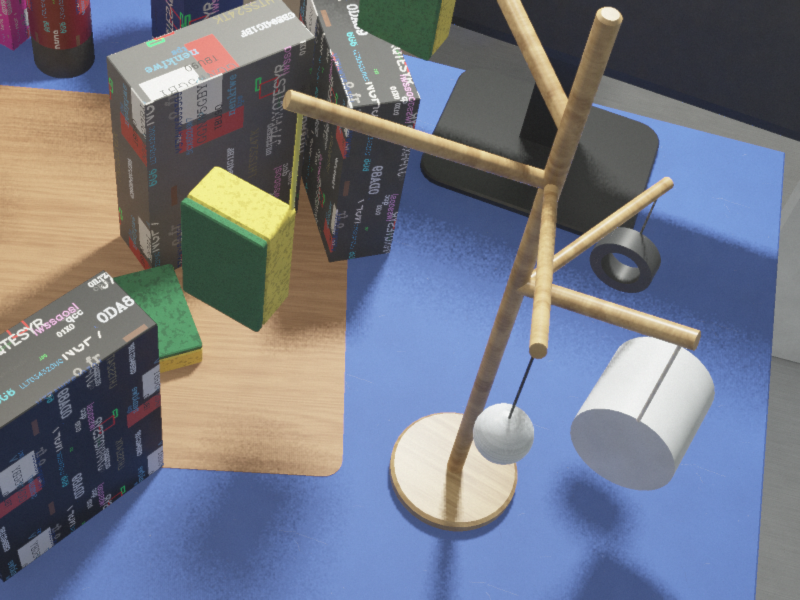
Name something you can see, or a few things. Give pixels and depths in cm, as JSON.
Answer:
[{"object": "ball", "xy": [503, 434], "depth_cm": 66.5}, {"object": "box", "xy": [205, 117], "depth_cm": 103.6}]

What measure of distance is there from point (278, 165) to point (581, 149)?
33.6 centimetres

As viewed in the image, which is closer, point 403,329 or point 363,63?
point 363,63

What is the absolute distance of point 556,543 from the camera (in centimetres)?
106.6

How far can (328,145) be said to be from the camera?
112.6cm

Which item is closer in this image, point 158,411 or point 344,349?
point 158,411

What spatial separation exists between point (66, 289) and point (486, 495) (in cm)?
41.2

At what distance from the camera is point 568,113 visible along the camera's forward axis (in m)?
0.729

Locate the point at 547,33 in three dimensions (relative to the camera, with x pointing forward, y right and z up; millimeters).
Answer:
(1185, 135, 244)

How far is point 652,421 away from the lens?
2.970 feet

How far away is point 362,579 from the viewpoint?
1026 millimetres

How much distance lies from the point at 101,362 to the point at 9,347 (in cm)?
6.2

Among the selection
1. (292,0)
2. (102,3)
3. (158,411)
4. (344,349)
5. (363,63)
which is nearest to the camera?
(158,411)

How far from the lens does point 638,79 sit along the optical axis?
1.191 metres

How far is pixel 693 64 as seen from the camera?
3.793 feet

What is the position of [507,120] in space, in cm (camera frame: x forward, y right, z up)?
(132.3, 11.0, 18.4)

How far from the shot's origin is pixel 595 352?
118.2 centimetres

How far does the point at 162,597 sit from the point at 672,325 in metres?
0.451
